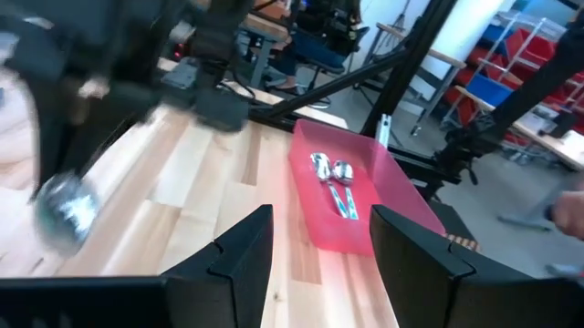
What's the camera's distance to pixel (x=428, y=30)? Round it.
Roughly 54 cm
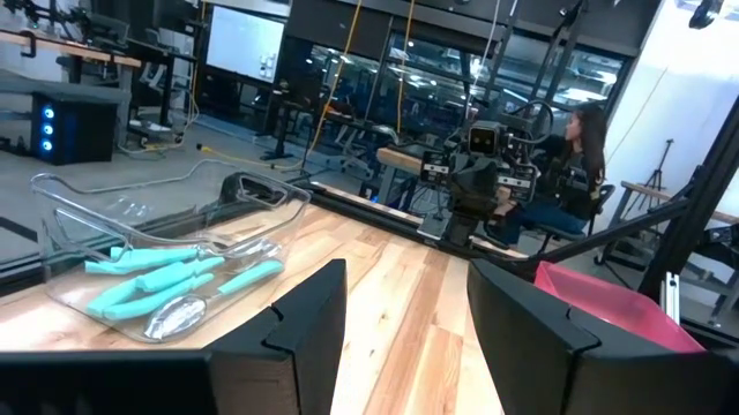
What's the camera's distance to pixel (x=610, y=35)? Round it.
Roughly 455 cm
